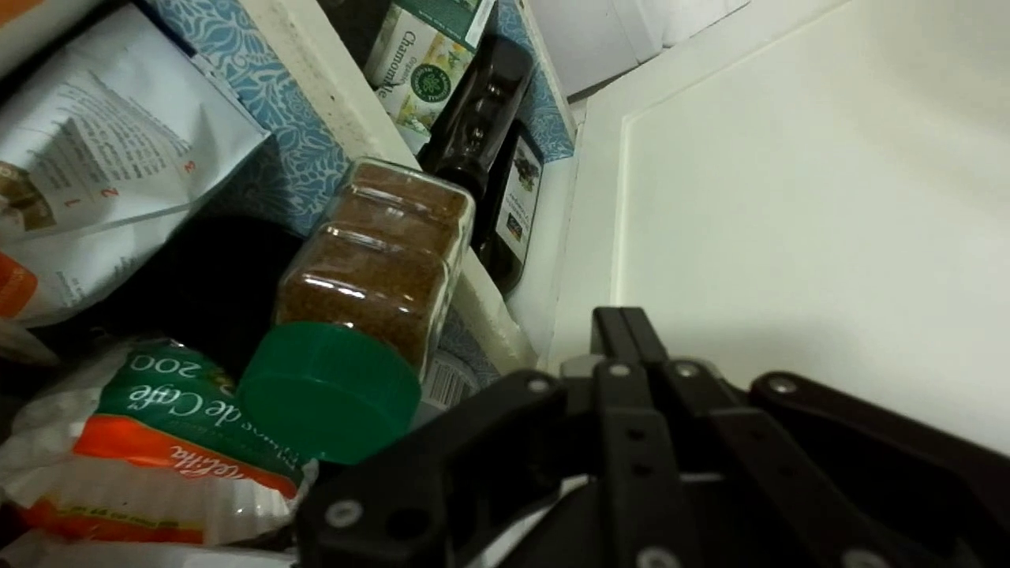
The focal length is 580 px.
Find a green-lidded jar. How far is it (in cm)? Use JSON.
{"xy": [331, 379], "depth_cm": 19.6}
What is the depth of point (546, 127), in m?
0.583
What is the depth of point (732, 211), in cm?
35.3
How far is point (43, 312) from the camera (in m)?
0.203
